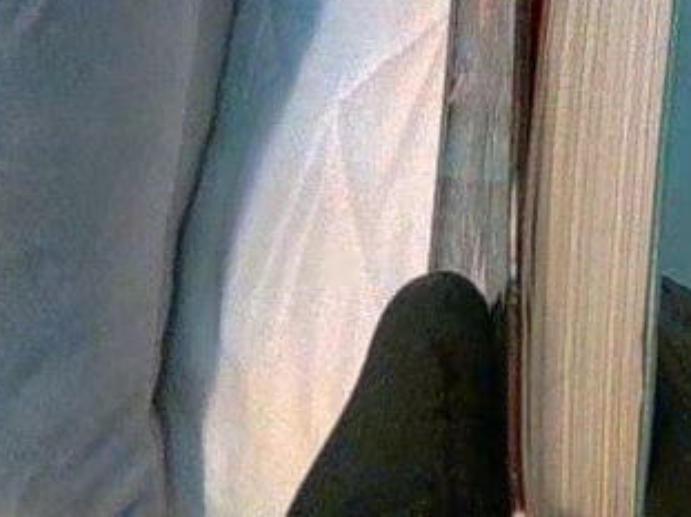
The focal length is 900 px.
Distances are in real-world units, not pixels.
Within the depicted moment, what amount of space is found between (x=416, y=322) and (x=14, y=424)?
193 millimetres

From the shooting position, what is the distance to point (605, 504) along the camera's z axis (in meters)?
0.064

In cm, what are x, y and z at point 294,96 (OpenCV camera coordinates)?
(-1.4, -4.6, 26.0)

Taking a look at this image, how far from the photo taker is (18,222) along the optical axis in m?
0.235

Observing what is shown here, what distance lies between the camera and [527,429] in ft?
0.217

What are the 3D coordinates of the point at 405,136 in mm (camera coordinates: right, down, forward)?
(15, -31, 227)

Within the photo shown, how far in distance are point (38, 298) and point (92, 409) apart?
0.038 m

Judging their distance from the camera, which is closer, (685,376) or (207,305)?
(685,376)

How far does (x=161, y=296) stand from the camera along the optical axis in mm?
278

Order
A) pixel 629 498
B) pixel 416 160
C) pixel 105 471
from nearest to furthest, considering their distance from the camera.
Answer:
pixel 629 498 → pixel 416 160 → pixel 105 471

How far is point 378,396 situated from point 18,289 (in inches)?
7.25

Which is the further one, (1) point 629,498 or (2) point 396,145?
(2) point 396,145

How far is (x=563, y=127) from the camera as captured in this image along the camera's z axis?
6.5 centimetres

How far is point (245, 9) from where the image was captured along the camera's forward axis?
28.2 cm

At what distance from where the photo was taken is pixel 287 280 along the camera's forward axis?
250 mm

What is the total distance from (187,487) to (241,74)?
0.123 m

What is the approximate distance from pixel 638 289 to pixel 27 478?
0.735 feet

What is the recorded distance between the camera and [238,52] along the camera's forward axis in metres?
0.281

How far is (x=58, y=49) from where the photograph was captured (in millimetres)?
231

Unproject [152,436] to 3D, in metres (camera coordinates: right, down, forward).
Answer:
(-0.057, 0.053, 0.282)

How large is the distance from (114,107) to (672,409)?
0.686ft

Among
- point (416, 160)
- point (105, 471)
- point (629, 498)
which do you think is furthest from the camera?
point (105, 471)

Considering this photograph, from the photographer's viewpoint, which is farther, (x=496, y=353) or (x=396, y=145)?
(x=396, y=145)
